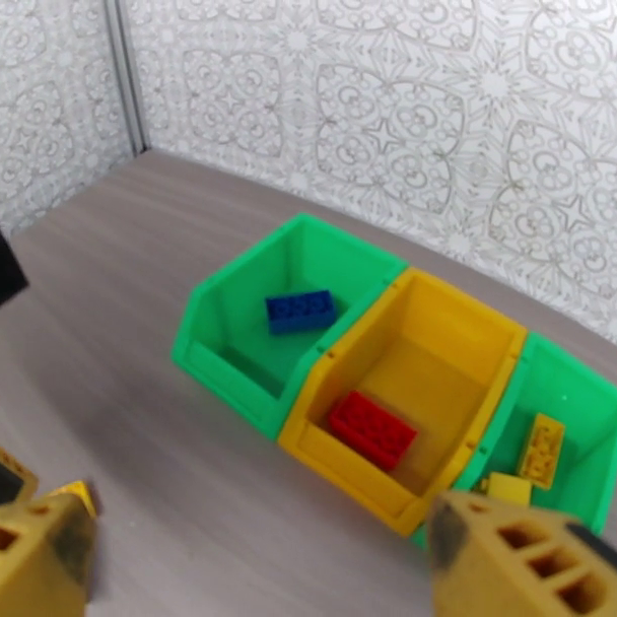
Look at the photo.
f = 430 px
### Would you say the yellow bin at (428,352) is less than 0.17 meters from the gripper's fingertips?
no

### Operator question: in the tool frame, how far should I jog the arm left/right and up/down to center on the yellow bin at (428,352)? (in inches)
right 6.0 and down 4.7

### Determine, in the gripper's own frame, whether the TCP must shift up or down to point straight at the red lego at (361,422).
down

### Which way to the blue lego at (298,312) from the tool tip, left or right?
right

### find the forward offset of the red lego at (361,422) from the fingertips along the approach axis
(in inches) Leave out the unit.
7.1

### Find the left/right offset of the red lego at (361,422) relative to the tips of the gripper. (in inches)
right 2.9

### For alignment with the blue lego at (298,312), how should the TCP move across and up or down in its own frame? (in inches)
right 1.2 and down 3.8

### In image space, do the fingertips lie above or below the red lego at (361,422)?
below

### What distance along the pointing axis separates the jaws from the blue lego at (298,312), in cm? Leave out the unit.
29.5

